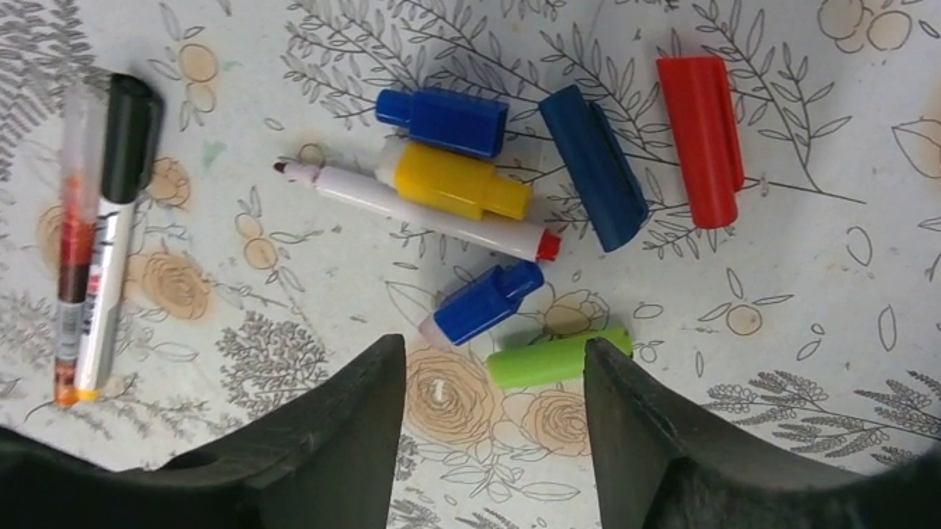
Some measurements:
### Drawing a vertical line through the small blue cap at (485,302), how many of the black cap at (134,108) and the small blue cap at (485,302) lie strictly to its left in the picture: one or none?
one

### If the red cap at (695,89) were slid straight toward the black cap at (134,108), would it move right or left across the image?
left

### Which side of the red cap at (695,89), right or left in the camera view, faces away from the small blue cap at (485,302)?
right

